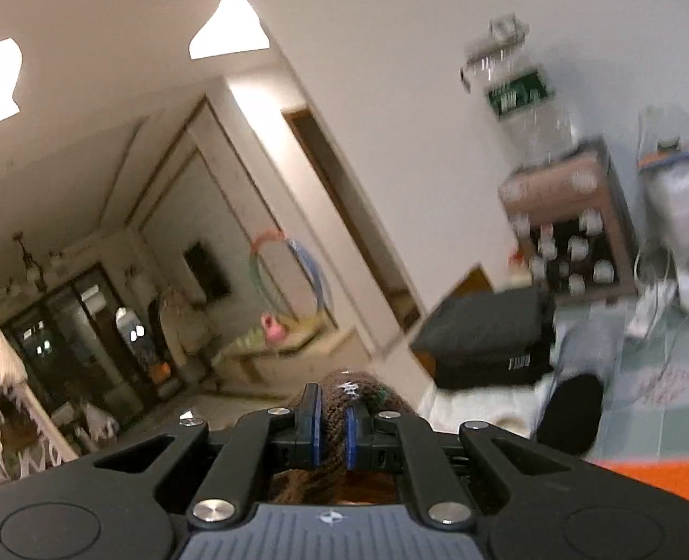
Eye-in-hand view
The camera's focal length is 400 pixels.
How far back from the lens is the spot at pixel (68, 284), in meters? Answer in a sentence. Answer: From the viewpoint of this photo, the spot at pixel (68, 284) is 4.29 m away.
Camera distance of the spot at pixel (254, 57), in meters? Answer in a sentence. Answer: Judging by eye, the spot at pixel (254, 57) is 2.78 m from the camera.
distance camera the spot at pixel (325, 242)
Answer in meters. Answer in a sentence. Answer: In camera coordinates, the spot at pixel (325, 242) has a depth of 3.08 m.
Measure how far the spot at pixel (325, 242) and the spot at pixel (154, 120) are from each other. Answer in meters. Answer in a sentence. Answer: The Euclidean distance from the spot at pixel (325, 242) to the spot at pixel (154, 120) measures 1.85 m.
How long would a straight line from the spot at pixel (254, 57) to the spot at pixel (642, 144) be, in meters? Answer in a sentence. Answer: Between the spot at pixel (254, 57) and the spot at pixel (642, 144), the distance is 2.90 m.
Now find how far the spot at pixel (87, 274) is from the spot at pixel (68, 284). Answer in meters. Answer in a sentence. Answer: A string stretched from the spot at pixel (68, 284) to the spot at pixel (87, 274) would measure 0.30 m.
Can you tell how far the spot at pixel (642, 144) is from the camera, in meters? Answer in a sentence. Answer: The estimated depth of the spot at pixel (642, 144) from the camera is 0.67 m.
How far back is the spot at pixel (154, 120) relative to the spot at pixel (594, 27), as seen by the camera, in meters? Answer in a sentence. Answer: The difference in camera distance, the spot at pixel (154, 120) minus the spot at pixel (594, 27), is 2.31 m.
